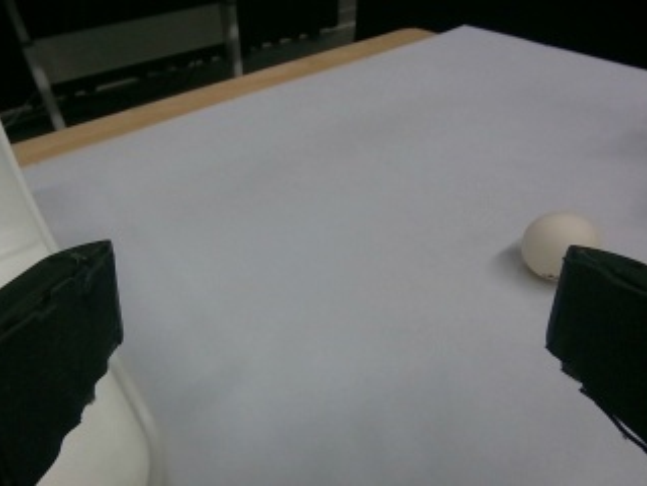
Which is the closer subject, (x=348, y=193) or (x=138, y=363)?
(x=138, y=363)

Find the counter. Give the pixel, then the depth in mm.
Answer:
[320, 183], 346 mm

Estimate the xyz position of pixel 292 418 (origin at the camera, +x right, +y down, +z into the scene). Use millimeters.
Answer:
(-15, 80, 200)

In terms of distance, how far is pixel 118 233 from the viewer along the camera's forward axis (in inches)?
11.60

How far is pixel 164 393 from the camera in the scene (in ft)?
0.677

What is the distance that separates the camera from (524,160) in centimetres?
37.5

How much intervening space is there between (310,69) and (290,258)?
1.161 ft

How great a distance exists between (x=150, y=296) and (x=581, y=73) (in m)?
0.531

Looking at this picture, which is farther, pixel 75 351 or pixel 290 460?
pixel 290 460

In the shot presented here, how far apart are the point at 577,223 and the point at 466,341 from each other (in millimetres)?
91

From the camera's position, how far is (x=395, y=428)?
19.9 centimetres

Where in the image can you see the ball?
(557, 244)

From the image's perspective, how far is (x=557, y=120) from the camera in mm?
433

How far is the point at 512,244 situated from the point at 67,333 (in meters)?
0.282

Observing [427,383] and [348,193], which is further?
[348,193]

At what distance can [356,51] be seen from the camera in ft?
1.978

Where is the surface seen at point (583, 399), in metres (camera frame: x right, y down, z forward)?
(0.121, 0.073, 0.213)

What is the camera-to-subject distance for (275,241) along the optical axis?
29.1 cm

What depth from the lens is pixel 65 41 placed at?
1449 mm
